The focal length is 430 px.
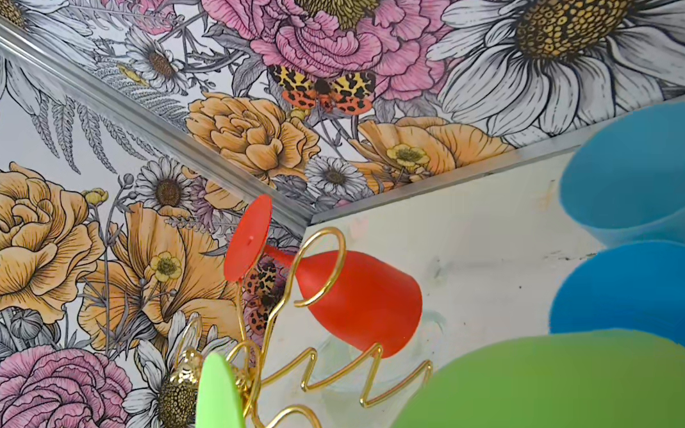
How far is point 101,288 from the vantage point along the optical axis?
0.729m

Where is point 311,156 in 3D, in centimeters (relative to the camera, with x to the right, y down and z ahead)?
(-6.5, -9.3, 81.3)

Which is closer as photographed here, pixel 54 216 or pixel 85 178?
pixel 54 216

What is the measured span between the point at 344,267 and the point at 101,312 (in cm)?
57.9

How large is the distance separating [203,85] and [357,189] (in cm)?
33.8

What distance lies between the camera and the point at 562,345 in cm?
12.3

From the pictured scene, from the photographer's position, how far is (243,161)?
35.25 inches

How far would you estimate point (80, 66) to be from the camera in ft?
2.460

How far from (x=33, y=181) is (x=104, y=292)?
0.226 m

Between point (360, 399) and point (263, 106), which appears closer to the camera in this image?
point (360, 399)

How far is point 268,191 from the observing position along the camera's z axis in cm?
95.9

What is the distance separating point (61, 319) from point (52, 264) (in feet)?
0.313

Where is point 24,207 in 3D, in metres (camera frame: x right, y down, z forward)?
(-0.561, -0.014, 0.671)

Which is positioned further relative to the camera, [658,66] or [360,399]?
[360,399]

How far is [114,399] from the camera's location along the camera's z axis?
2.328 ft

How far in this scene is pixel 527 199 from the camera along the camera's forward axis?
0.572m

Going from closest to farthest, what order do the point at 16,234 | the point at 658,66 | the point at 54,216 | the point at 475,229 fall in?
the point at 658,66 < the point at 475,229 < the point at 16,234 < the point at 54,216

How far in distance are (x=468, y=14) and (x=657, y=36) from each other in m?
0.159

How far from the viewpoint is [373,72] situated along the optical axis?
1.953ft

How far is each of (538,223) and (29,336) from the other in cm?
78.4

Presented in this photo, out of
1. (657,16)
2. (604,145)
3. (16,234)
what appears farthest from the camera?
(16,234)

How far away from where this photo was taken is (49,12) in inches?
25.52

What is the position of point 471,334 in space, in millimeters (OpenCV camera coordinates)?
(144, 135, 533)
